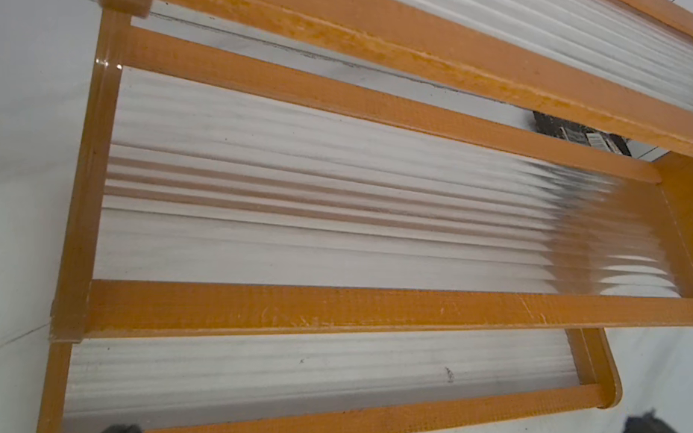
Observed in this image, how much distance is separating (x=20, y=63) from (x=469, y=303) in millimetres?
361

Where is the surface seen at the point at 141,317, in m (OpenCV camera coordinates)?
(-0.082, 0.037, 0.210)

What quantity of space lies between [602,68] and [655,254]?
276mm

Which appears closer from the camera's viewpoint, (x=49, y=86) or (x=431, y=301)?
(x=431, y=301)

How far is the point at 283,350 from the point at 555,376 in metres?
0.29

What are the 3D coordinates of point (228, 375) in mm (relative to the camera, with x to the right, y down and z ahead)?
(-81, 101, 365)

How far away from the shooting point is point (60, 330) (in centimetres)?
19.7

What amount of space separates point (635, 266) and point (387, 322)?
0.25 meters

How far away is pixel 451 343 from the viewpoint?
0.47 meters

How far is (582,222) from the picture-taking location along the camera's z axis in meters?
0.39

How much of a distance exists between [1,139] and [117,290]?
0.718 feet

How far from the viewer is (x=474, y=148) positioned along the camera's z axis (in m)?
0.36

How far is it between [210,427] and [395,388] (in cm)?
15.5

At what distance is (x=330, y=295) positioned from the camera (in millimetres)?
256

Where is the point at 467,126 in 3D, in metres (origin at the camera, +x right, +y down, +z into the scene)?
(0.088, -0.062, 0.356)

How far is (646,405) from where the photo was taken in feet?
1.90

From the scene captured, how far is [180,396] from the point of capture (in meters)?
0.35

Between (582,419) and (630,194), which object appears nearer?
(630,194)

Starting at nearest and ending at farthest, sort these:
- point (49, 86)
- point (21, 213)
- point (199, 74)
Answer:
point (199, 74) → point (21, 213) → point (49, 86)

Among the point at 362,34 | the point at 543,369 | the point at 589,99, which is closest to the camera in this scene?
the point at 362,34

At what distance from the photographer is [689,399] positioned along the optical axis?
61.6 cm

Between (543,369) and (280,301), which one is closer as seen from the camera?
(280,301)

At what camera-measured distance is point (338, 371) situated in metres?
0.41
